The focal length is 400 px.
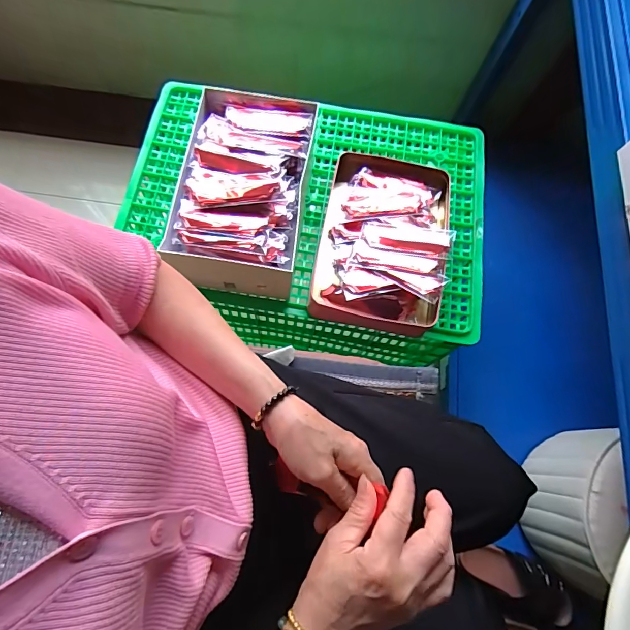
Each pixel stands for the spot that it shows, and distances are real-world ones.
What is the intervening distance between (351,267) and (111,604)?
1.782 ft

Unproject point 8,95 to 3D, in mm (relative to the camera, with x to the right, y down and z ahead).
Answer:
(-1065, -763, 1311)

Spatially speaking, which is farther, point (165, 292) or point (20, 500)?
point (165, 292)

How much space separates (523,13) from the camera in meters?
0.88

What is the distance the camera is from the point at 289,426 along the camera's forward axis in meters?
0.31

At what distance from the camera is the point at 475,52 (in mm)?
1086

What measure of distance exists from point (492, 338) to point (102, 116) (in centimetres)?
145.8

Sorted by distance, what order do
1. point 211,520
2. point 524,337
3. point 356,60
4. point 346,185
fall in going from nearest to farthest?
point 211,520 → point 346,185 → point 524,337 → point 356,60

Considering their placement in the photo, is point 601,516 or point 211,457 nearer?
point 211,457

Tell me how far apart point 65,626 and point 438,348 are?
684 mm

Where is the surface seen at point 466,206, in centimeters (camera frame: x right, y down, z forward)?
(27.7, -20.3, 77.0)

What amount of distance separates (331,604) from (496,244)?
3.278 ft

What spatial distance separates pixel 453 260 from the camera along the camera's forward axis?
0.74 m

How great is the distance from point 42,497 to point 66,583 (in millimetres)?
44

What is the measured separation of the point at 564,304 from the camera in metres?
0.99

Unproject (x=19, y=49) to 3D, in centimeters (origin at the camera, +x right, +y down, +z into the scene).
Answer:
(-92.9, -83.2, 118.9)

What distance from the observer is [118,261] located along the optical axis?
12.56 inches

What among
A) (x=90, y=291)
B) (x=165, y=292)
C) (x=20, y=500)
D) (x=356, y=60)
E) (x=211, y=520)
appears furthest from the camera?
(x=356, y=60)

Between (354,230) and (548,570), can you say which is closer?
(354,230)

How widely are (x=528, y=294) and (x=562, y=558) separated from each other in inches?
22.44

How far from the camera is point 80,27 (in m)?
1.12

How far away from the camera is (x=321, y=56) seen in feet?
3.76

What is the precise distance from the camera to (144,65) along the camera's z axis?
121.5 cm
